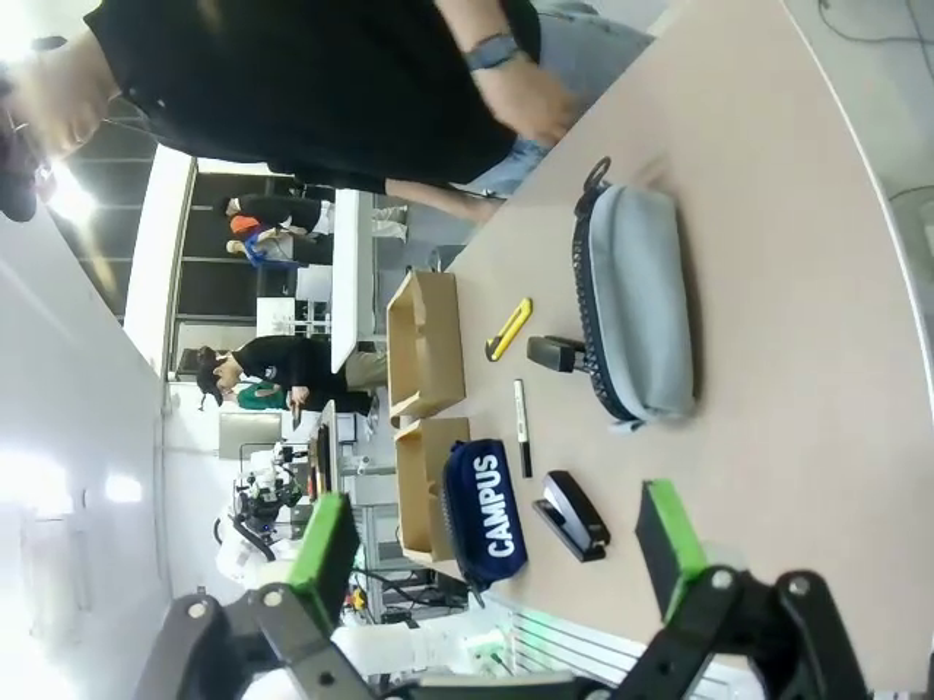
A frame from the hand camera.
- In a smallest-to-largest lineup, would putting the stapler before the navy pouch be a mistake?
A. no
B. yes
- A.
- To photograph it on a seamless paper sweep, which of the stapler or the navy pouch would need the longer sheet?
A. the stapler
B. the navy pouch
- B.
